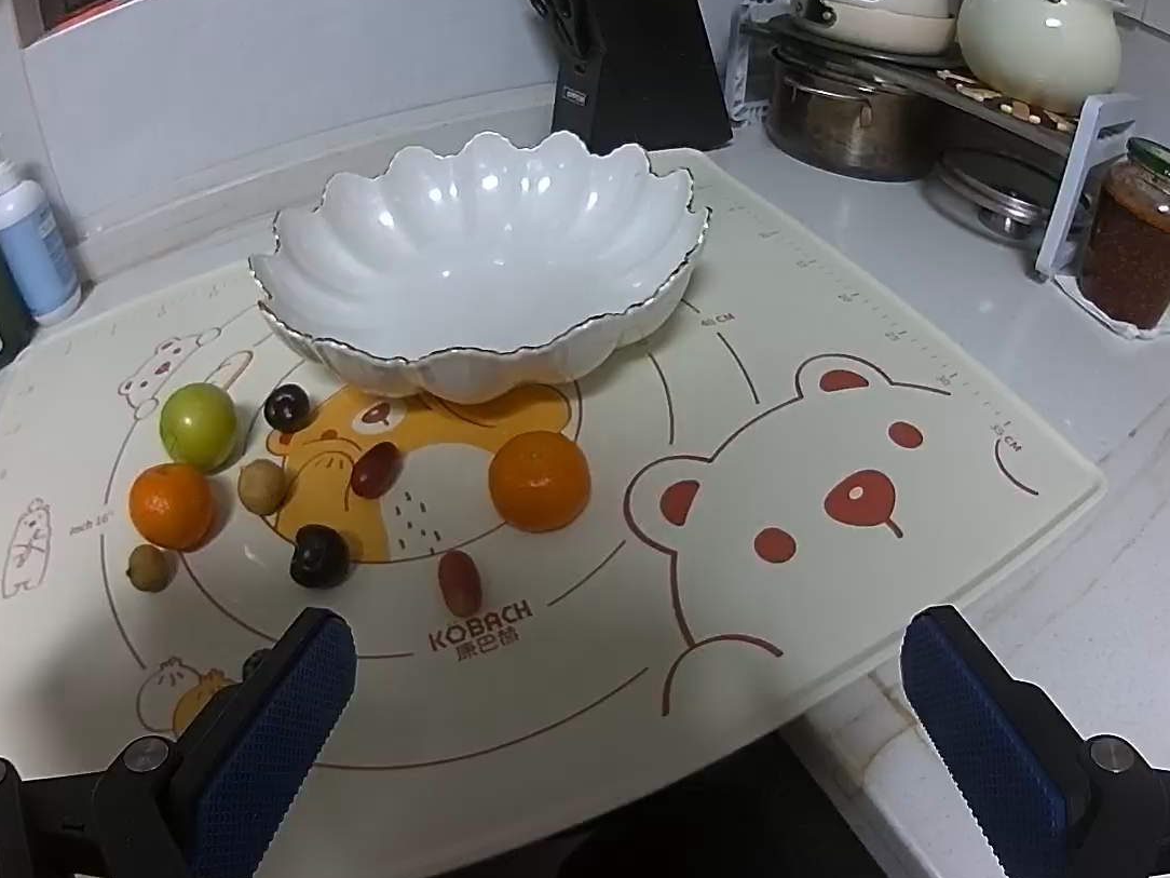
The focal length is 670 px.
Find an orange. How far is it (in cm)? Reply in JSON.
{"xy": [536, 481], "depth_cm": 28.5}
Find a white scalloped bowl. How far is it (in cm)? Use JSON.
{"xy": [470, 275], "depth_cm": 45.5}
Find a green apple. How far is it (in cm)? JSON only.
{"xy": [200, 427], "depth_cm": 30.0}
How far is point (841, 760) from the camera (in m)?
0.223
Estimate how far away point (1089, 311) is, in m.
0.458
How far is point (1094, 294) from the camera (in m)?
0.456
